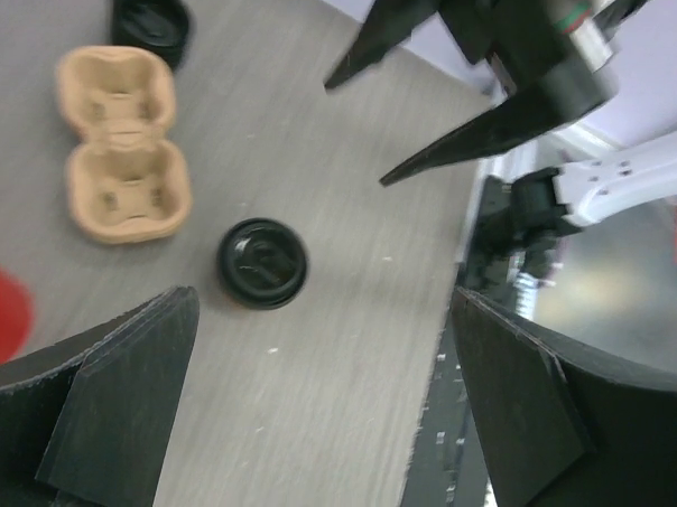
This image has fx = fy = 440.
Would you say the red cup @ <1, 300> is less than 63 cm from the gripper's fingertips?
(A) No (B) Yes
B

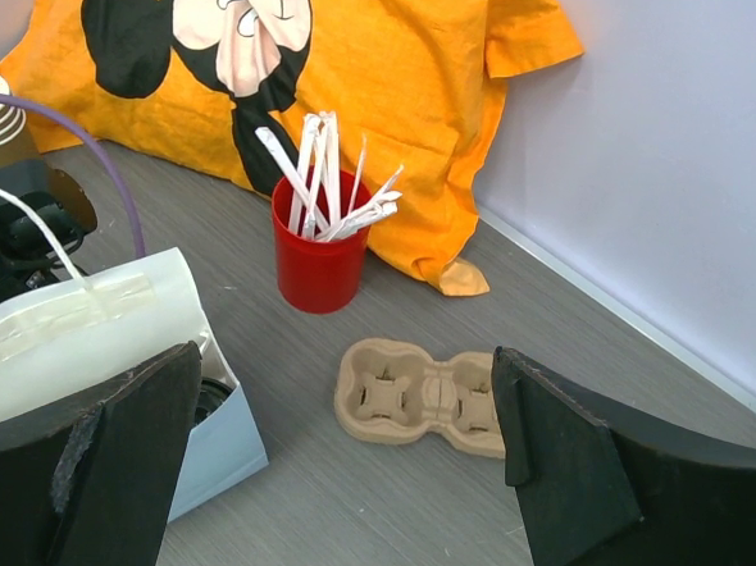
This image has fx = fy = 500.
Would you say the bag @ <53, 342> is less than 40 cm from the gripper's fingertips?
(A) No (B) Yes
B

